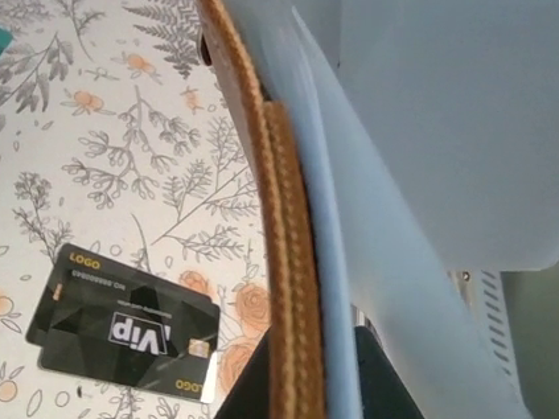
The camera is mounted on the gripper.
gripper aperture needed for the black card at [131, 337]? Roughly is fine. 6 cm
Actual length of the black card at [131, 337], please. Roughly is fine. 8 cm
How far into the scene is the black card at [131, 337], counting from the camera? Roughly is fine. 28 cm
